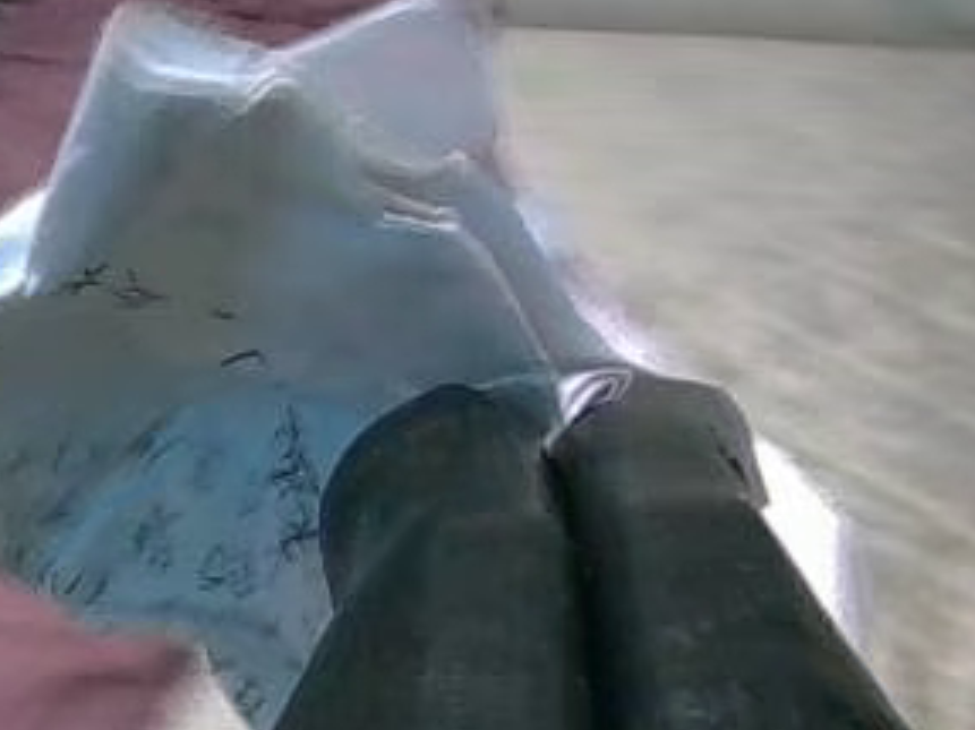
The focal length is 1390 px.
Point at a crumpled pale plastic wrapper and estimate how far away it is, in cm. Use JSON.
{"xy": [202, 354], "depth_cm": 10.3}
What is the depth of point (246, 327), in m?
0.10
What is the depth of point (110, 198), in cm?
9.1
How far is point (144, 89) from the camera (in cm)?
8.5
